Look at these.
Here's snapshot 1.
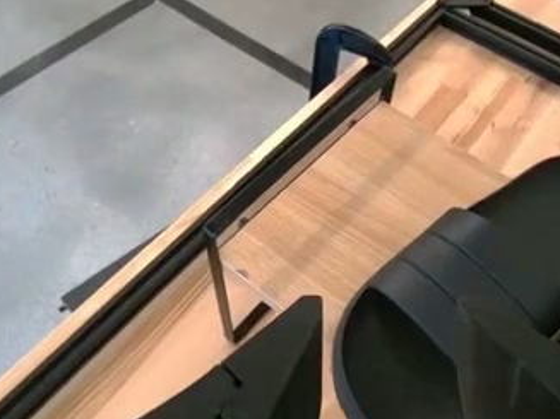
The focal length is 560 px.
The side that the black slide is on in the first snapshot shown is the right.
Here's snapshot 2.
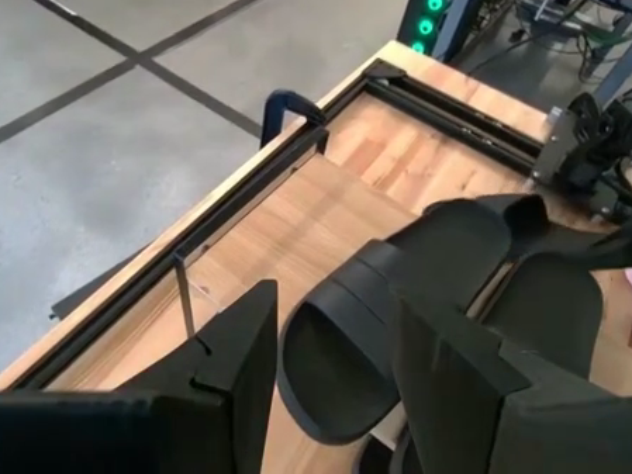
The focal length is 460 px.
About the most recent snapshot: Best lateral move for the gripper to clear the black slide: left.
